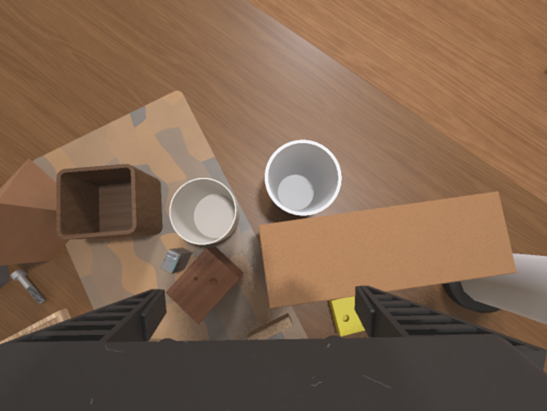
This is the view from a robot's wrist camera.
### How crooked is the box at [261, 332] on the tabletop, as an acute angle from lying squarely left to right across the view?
26 deg

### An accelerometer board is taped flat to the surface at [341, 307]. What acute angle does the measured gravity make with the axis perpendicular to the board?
0 deg

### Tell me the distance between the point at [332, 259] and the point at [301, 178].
16.7 cm

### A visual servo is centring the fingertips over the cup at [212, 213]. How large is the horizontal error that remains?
9.0 cm

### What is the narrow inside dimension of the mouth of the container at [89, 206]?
7.0 cm

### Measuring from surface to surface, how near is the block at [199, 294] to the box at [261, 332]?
5.5 cm

